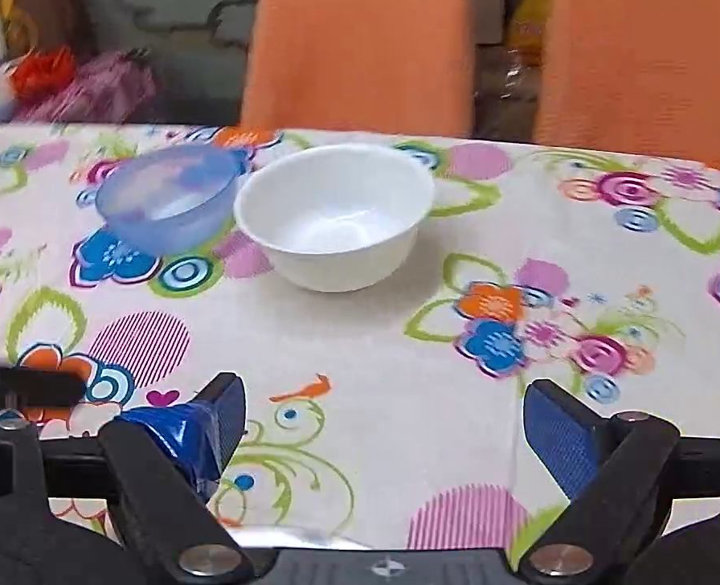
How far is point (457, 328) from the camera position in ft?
1.04

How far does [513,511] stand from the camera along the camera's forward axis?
0.23 metres

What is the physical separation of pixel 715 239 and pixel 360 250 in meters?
0.24

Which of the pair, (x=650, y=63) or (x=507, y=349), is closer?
(x=507, y=349)

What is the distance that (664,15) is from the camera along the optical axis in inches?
27.93

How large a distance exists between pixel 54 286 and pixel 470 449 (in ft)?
0.96

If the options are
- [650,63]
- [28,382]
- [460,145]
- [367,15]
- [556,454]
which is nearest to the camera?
[556,454]

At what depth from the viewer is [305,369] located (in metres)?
0.31

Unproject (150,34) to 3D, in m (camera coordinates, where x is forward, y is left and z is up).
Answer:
(1.559, 0.620, 0.735)

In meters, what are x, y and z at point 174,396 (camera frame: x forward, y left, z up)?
(0.299, 0.096, -0.055)

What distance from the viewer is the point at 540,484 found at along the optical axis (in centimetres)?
24.1

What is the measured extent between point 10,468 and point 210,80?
169.3cm

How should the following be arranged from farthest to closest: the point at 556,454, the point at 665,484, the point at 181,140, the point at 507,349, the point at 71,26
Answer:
1. the point at 71,26
2. the point at 181,140
3. the point at 507,349
4. the point at 556,454
5. the point at 665,484

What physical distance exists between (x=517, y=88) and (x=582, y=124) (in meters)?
0.28

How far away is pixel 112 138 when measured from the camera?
544mm

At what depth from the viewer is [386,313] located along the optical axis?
13.00 inches

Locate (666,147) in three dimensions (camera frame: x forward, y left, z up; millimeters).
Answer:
(779, -448, 206)

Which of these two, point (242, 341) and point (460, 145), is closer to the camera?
point (242, 341)

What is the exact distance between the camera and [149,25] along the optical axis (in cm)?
153.8

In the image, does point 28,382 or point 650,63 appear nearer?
point 28,382

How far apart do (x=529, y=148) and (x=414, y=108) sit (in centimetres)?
41.7

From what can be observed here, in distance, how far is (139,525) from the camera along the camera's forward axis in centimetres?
6.6

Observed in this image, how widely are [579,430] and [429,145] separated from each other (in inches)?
15.41
